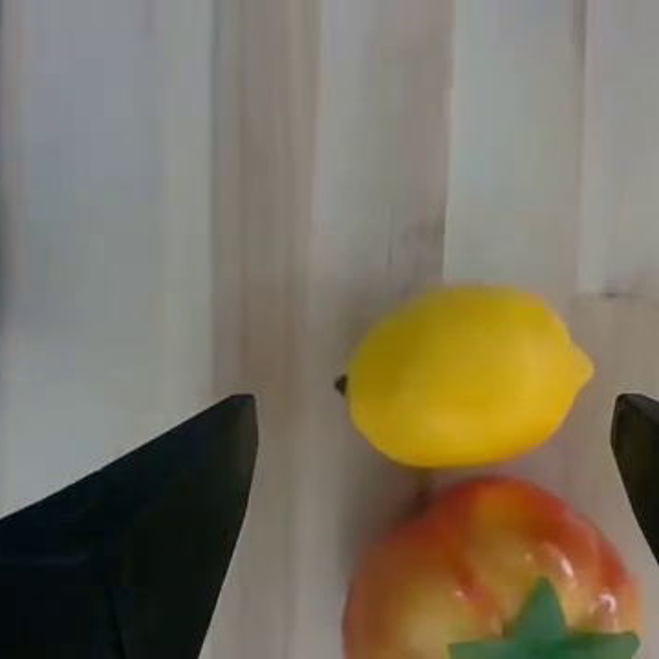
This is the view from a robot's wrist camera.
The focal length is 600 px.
I want a half-size crop that excludes the lemon. Which half do I discard, right or left? Return JSON. Answer: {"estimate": "right"}
A crop window starts centred on the image; to bring it closer to the lemon, should it slide right or left? Return JSON. Answer: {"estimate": "right"}
Treated as a south-up map, would the tomato at (495, 570) lie to the north of the lemon? Return JSON. Answer: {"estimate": "yes"}
